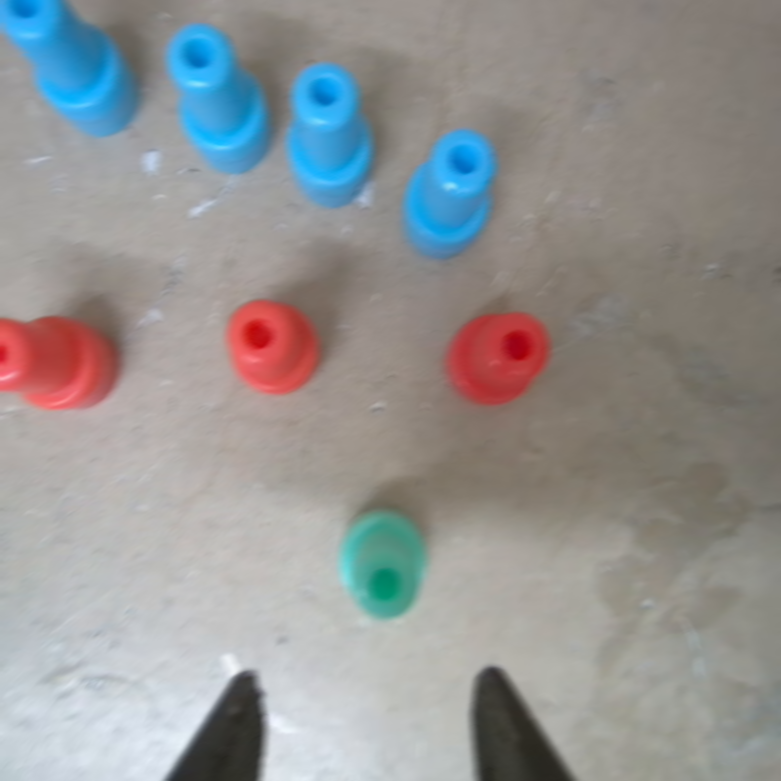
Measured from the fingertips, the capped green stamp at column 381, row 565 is 38 millimeters away.
